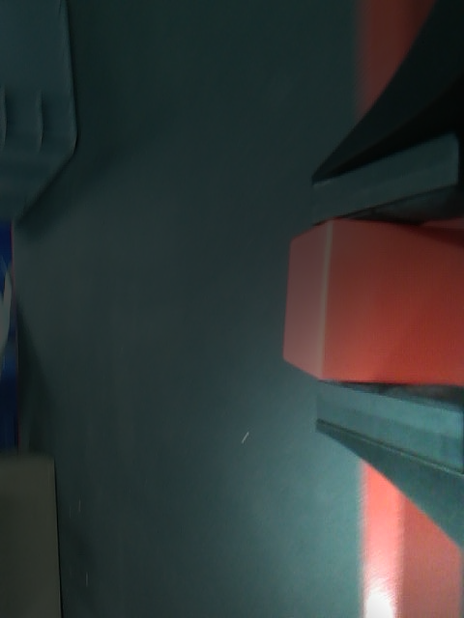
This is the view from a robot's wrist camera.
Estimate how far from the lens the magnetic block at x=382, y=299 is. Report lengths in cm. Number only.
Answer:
9.2
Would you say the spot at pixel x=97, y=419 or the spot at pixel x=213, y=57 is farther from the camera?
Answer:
spot at pixel x=97, y=419
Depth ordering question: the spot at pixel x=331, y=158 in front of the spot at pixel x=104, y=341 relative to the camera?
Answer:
yes
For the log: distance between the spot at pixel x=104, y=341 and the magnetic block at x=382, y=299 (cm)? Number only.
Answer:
79.7
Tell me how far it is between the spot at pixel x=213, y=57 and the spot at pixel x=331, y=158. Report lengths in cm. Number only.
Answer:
51.4
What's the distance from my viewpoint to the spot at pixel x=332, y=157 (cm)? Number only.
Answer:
9.6
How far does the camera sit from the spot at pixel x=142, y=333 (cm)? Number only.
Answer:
73.0
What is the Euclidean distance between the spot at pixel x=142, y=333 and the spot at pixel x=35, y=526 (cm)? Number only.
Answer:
63.9
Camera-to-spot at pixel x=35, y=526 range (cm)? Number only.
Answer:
107.8
